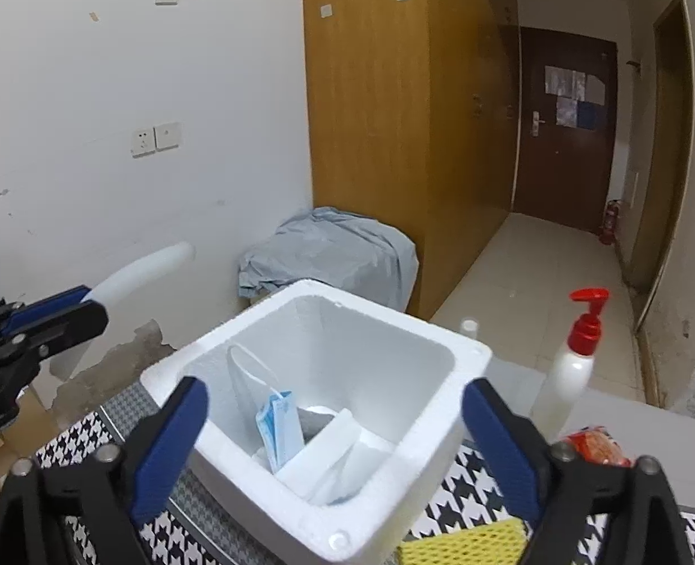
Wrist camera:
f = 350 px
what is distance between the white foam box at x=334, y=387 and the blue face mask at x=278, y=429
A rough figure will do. Roughly 9 centimeters.
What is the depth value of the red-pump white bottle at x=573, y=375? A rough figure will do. Roughly 22 centimeters.
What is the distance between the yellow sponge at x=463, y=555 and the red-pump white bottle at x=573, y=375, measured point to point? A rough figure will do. Roughly 17 centimeters.
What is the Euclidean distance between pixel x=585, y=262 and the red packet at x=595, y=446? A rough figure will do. Roughly 273 centimeters.
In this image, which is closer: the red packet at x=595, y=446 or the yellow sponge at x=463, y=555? The yellow sponge.
